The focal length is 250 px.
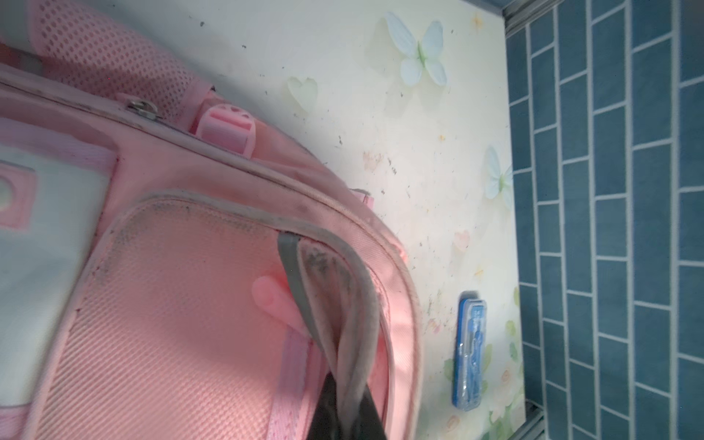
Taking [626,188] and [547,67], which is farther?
[547,67]

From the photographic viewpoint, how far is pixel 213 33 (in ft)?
0.710

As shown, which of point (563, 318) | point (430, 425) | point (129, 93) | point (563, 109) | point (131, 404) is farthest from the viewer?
point (563, 318)

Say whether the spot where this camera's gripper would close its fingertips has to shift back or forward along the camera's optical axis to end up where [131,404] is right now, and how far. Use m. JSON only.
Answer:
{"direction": "forward", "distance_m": 0.020}

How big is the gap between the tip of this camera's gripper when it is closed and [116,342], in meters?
0.108

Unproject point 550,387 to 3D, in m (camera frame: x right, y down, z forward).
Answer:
(0.430, 0.282, 0.505)

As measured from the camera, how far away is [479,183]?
40.4cm

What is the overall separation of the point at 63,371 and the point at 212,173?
10.8 cm

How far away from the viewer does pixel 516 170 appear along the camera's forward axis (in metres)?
0.502

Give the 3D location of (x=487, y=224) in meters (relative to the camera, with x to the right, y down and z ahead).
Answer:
(0.246, -0.023, 0.416)

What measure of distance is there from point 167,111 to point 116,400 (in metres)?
0.152

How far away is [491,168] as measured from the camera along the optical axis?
16.51 inches

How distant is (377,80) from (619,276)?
1.562 ft

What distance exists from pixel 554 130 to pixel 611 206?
150mm

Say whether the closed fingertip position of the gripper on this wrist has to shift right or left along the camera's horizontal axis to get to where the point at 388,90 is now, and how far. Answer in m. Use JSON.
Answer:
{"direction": "right", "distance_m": 0.059}

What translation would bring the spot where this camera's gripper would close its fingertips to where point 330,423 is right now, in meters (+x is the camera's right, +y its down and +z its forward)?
(-0.002, -0.004, -0.026)

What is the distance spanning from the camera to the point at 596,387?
1.442ft

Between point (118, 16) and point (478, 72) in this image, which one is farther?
point (478, 72)

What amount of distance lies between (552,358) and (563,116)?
42.9cm

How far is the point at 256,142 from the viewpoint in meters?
0.174

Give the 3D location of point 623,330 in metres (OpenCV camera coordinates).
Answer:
(0.458, 0.137, 0.399)

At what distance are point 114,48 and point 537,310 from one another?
2.255ft

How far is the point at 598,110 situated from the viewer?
1.282 feet

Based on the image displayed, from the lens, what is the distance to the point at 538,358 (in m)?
0.516

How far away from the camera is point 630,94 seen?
36.0 cm

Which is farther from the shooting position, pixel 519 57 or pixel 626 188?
pixel 519 57

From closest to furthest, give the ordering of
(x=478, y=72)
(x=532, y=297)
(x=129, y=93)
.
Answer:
(x=129, y=93), (x=478, y=72), (x=532, y=297)
